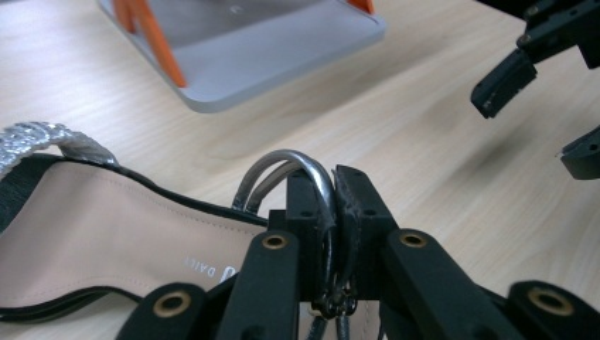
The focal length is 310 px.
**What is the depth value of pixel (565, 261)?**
I'd say 19.1 cm.

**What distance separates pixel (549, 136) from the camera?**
Depth: 26.4 cm.

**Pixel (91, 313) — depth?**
It's about 15.1 cm away.

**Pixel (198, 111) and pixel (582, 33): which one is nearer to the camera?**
Pixel (582, 33), by the look of it.

